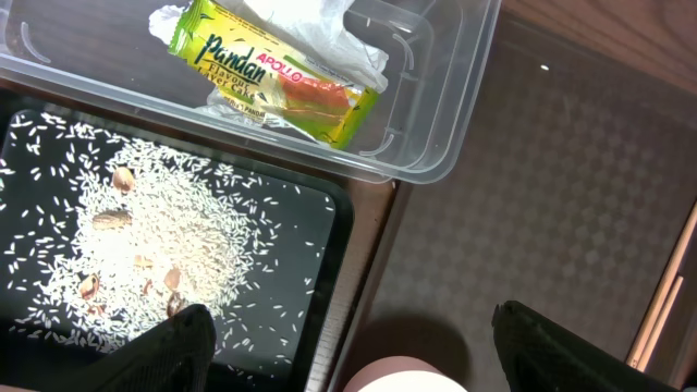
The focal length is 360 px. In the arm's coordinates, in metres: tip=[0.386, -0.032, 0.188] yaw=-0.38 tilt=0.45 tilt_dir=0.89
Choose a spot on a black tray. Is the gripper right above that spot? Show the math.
Black tray: at (316, 223)
Spot straight below the gripper: (315, 231)
Error right in the picture ≈ 0.000 m
Error up in the picture ≈ 0.006 m
Picture right, in the arm's axes = (cos(yaw), sin(yaw)) = (cos(-0.38), sin(-0.38)) = (0.929, -0.371)
Picture up, in the arm's axes = (-sin(yaw), cos(yaw)) = (0.371, 0.929)
Move = error right · picture right + error up · picture up = 0.000 · (0.929, -0.371) + 0.006 · (0.371, 0.929) = (0.002, 0.006) m
Target = tip + move = (0.386, -0.032) + (0.002, 0.006) = (0.388, -0.026) m
Length of the move = √(0.002² + 0.006²) = 0.006 m
Lined up (within 0.02 m)? 0.006 < 0.02, so yes
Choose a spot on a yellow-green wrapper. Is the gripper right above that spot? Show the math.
Yellow-green wrapper: at (272, 82)
Spot straight below the gripper: (315, 231)
Error right in the picture ≈ -0.033 m
Error up in the picture ≈ 0.110 m
Picture right, in the arm's axes = (cos(yaw), sin(yaw)) = (cos(-0.38), sin(-0.38)) = (0.929, -0.371)
Picture up, in the arm's axes = (-sin(yaw), cos(yaw)) = (0.371, 0.929)
Move = error right · picture right + error up · picture up = -0.033 · (0.929, -0.371) + 0.110 · (0.371, 0.929) = (0.010, 0.114) m
Target = tip + move = (0.386, -0.032) + (0.010, 0.114) = (0.396, 0.082) m
Length of the move = √(0.010² + 0.114²) = 0.114 m
Lined up (within 0.02 m)? 0.114 ≥ 0.02, so no
